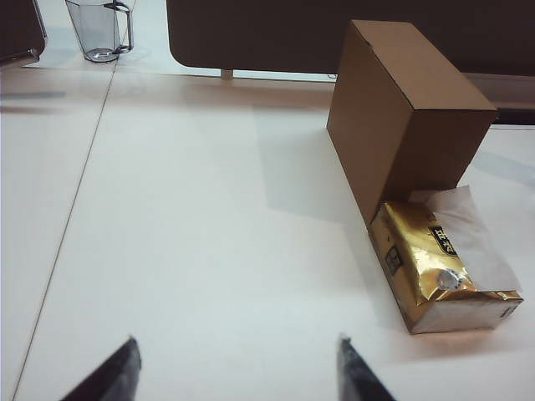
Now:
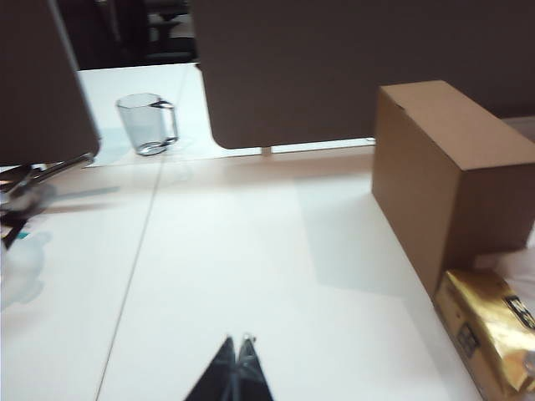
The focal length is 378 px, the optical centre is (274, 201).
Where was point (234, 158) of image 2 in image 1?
[192, 77]
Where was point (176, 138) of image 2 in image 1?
[130, 47]
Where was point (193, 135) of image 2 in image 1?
[149, 47]
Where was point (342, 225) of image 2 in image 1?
[295, 156]
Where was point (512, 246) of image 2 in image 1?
[445, 184]
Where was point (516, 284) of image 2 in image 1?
[441, 217]
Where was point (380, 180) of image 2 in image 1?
[336, 115]
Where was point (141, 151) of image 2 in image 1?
[90, 57]
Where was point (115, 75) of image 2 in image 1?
out of view
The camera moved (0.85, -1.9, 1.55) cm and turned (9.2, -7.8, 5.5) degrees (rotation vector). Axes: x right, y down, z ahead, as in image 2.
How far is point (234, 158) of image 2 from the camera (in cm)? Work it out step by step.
Same point in image 1: (192, 77)
Lens distortion: small
With the camera's turn undone = (192, 77) rotated by (-9.2, 7.8, -5.5) degrees = (239, 149)
Shift in y = 149 - 158 = -9 px, too small to triangulate
Depth by eye ≈ 75.7 cm
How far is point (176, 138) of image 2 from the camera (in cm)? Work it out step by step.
Same point in image 1: (130, 47)
Lens distortion: small
With the camera's turn undone = (130, 47) rotated by (-9.2, 7.8, -5.5) degrees = (182, 129)
Shift in y = 129 - 138 = -9 px, too small to triangulate
Depth by eye ≈ 79.2 cm
